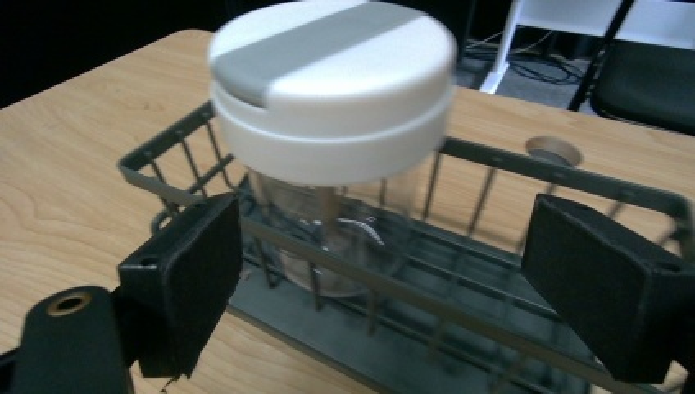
Between pixel column 453, row 114 and pixel column 548, row 168, what's the distance? (in m) Tell me briefly. Answer: Around 0.234 metres.
How far off is pixel column 220, row 142 from pixel column 87, row 212? (in m) Tell me briefly. Answer: About 0.124 metres, straight-line.
In the actual world, pixel column 335, row 17 is how far from pixel column 227, row 77? (in m) Tell me briefly. Answer: About 0.052 metres.
What's the camera's distance to pixel column 453, row 114? (in m) Tell me briefly. Answer: About 0.381 metres from the camera.
What distance is pixel column 220, row 142 from the camera at? (in m) Tell me briefly. Answer: Roughly 0.347 metres.
From this vantage point, how far off is pixel column 87, row 212? (in m) Tell me briefly. Answer: Close to 0.282 metres.
Could you estimate how far pixel column 335, row 17 is from the camera? (in m) Answer in a sentence. Answer: I'd estimate 0.130 metres.
Does pixel column 227, row 77 fall at a range of less than 0.2 metres from the camera? True or false? Answer: True
